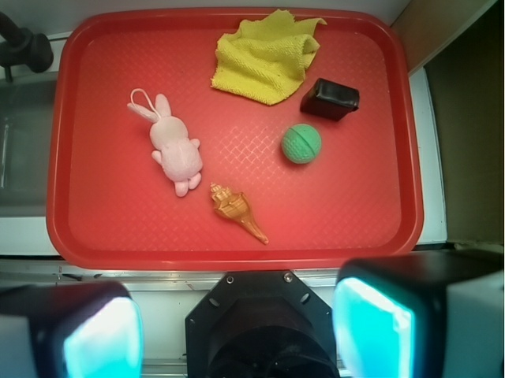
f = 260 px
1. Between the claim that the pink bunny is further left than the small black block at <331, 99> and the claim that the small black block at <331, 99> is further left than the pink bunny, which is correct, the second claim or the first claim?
the first claim
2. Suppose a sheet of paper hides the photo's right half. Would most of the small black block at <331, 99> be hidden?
yes
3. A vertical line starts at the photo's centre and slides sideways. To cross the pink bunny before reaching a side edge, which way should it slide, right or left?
left
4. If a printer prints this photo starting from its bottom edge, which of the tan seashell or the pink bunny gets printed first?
the tan seashell
